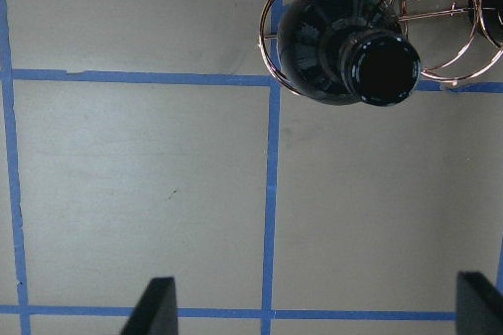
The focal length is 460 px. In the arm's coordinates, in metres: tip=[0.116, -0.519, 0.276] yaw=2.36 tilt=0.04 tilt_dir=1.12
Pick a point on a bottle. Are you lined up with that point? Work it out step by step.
Bottle: pixel (343, 50)
Going straight down, the gripper lands at: (288, 138)
Error right in the picture ≈ 0.017 m
Error up in the picture ≈ 0.081 m
Picture right, in the arm's axes = (cos(yaw), sin(yaw)) = (cos(2.36), sin(2.36)) = (-0.710, 0.704)
Picture up, in the arm's axes = (-sin(yaw), cos(yaw)) = (-0.704, -0.710)
Move = error right · picture right + error up · picture up = 0.017 · (-0.710, 0.704) + 0.081 · (-0.704, -0.710) = (-0.069, -0.046) m
Target = tip + move = (0.116, -0.519) + (-0.069, -0.046) = (0.047, -0.565) m
Distance to move = √((-0.069)² + (-0.046)²) = 0.083 m
Lined up (within 0.02 m)? 0.083 ≥ 0.02, so no
